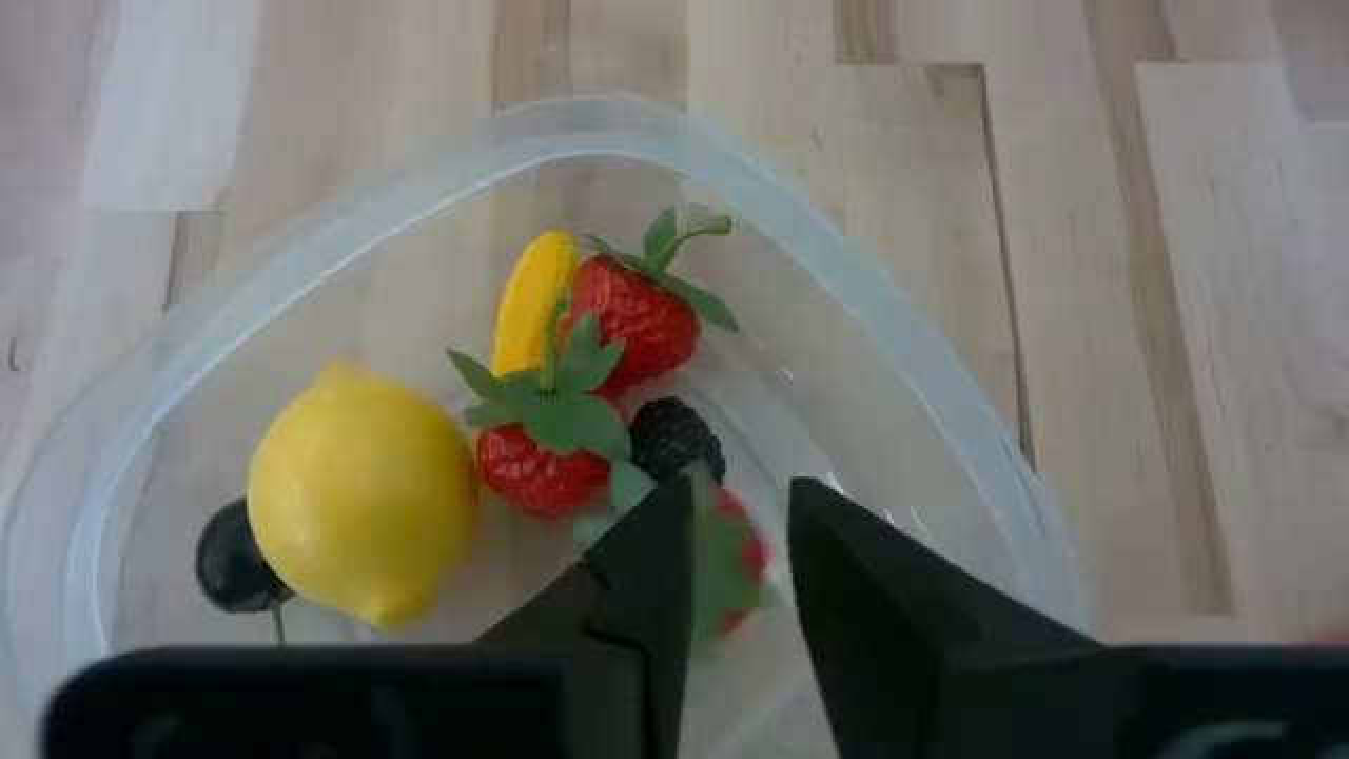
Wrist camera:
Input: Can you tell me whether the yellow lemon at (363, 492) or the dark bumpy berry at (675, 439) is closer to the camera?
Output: the yellow lemon
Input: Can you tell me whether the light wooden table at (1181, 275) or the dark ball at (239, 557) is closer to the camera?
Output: the dark ball
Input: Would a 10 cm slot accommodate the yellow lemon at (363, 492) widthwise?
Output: yes
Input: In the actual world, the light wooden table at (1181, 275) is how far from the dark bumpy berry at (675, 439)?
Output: 14.7 cm
